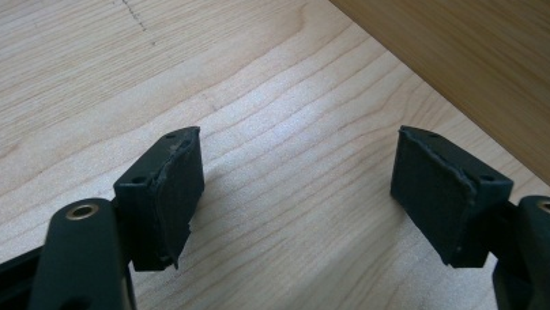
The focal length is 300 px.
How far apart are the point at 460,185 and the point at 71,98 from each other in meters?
0.14

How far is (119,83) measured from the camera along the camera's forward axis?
0.12 meters

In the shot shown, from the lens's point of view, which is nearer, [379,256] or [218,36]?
[379,256]

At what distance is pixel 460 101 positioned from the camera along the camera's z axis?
113 millimetres

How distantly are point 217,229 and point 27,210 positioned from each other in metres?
0.07

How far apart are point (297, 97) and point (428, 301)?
3.28 inches

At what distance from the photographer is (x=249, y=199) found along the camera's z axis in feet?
0.33

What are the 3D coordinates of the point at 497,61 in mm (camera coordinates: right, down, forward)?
(72, -30, 94)

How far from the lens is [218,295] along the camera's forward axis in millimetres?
89

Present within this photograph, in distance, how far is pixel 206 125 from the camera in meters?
0.11

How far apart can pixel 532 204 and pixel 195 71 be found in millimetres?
119

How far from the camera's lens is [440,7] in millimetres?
101

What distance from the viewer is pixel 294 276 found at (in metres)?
0.09

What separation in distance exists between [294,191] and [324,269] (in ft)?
0.09

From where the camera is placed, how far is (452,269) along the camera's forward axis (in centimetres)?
9.1

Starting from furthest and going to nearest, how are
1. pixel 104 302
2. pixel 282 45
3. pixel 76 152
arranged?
pixel 282 45, pixel 76 152, pixel 104 302

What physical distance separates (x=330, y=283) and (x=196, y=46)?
110mm

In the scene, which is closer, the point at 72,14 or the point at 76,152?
the point at 76,152

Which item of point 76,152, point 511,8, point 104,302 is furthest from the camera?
point 76,152

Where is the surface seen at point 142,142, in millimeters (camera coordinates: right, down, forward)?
(-50, -5, 111)

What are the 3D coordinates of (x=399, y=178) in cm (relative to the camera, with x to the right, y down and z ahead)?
(3.8, 0.7, 8.9)

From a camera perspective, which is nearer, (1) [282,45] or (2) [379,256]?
(2) [379,256]

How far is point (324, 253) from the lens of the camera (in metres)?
0.09
